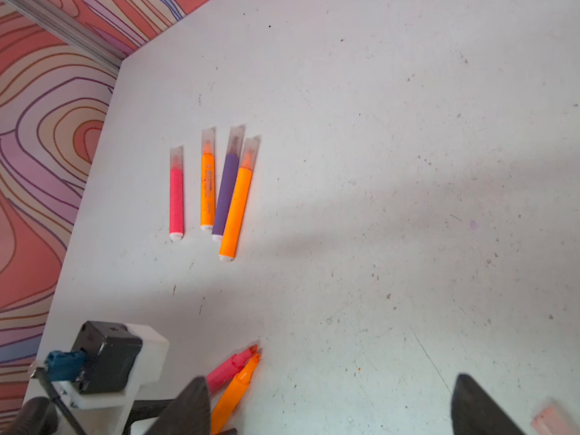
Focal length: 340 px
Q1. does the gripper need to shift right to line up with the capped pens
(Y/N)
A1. N

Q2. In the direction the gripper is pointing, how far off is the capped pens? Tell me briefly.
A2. The along-axis distance from the fingertips to the capped pens works out to 291 millimeters.

